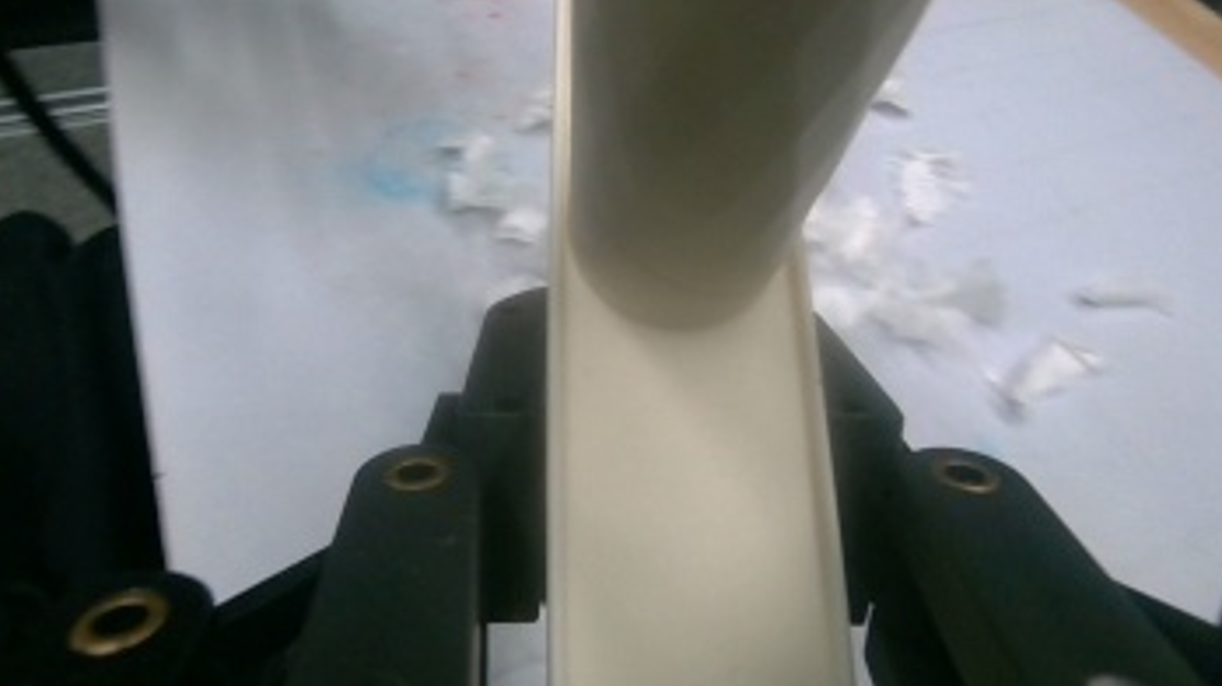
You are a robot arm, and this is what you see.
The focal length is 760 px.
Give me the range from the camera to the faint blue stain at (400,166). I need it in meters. The faint blue stain at (400,166) sits about 0.277 meters away.
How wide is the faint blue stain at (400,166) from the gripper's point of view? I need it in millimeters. Probably around 27 millimeters.
